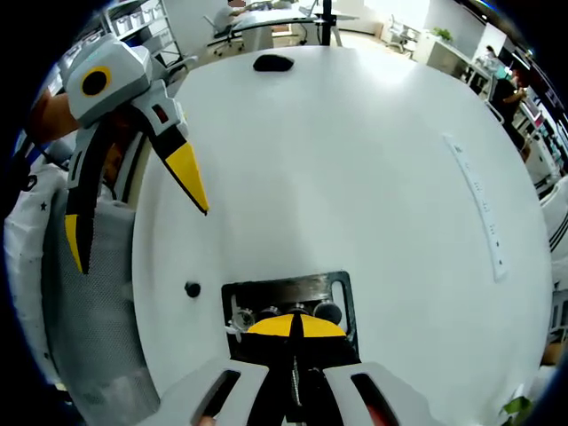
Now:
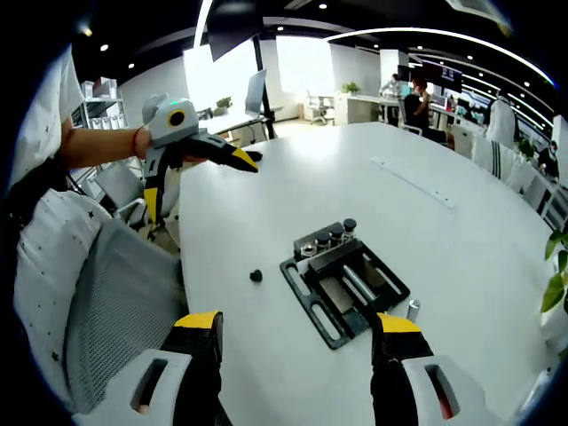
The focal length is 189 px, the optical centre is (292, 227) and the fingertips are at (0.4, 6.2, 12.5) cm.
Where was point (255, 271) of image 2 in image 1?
[193, 283]
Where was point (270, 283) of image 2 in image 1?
[206, 303]
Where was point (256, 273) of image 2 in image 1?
[193, 286]
